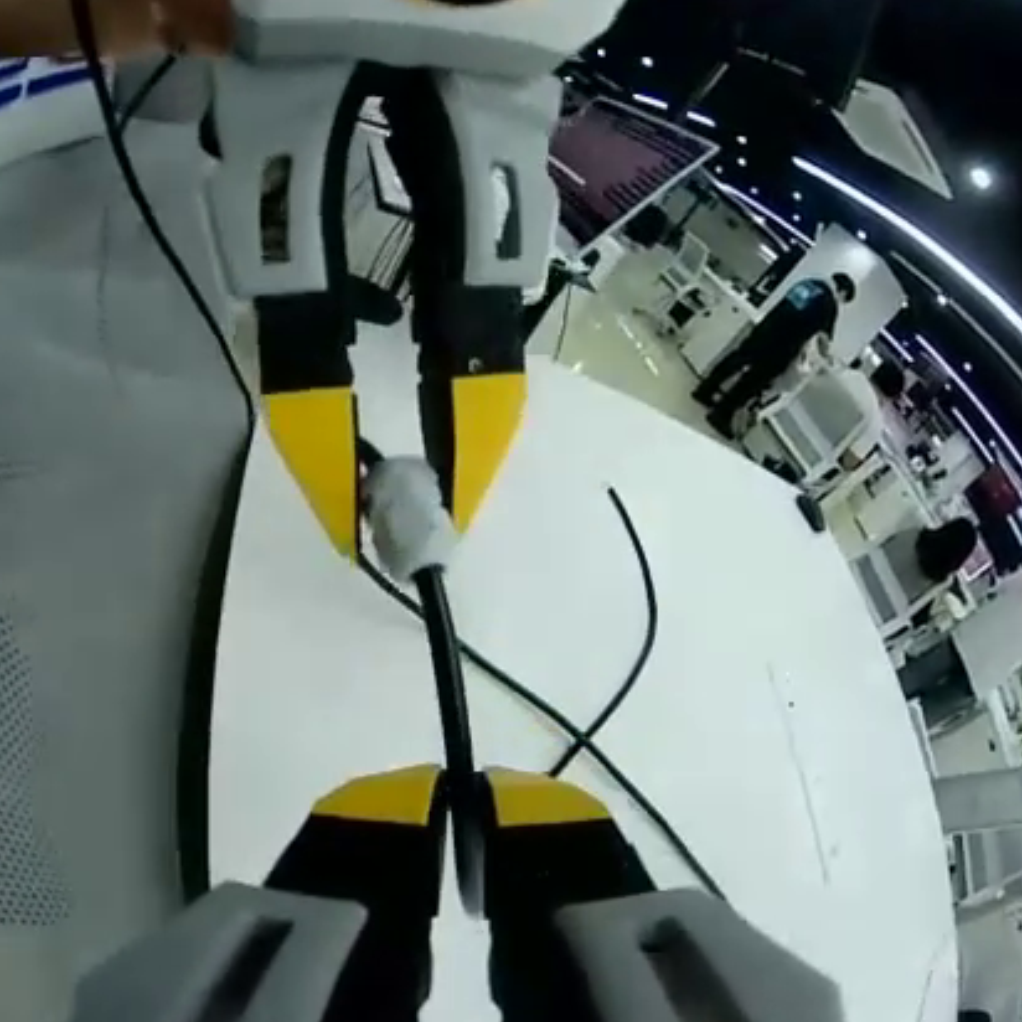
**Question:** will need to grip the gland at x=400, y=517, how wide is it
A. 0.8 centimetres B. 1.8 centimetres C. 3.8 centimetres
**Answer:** B

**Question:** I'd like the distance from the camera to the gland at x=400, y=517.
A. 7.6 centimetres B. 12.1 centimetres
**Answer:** B

